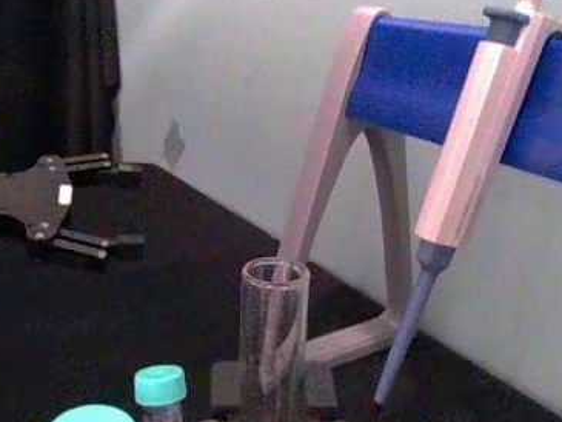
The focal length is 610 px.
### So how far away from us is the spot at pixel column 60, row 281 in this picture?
584 mm from the camera.

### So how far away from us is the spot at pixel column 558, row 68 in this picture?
295 mm from the camera.

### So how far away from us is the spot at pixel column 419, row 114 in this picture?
358 mm from the camera.

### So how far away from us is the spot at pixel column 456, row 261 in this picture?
509 mm from the camera.

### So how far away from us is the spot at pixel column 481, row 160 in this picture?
300 mm from the camera.

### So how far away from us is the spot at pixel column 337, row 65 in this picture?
405 mm from the camera.

